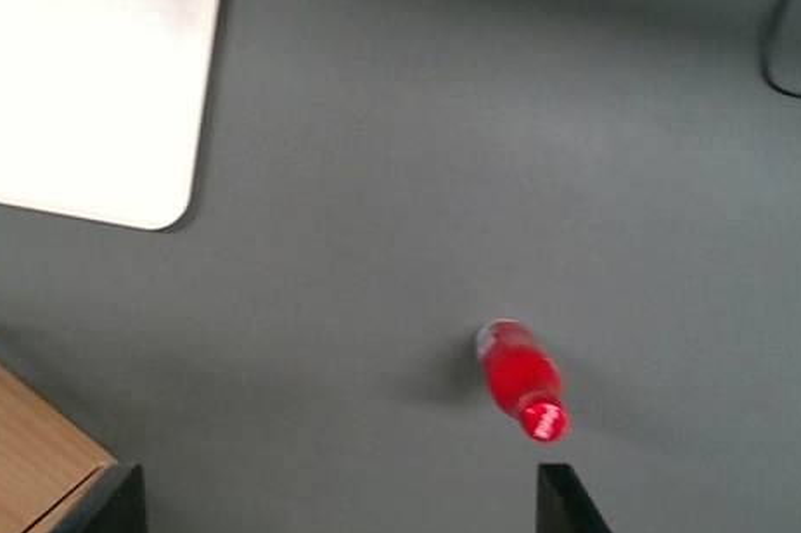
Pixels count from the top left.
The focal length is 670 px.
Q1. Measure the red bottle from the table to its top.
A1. Its top is 18.9 centimeters up.

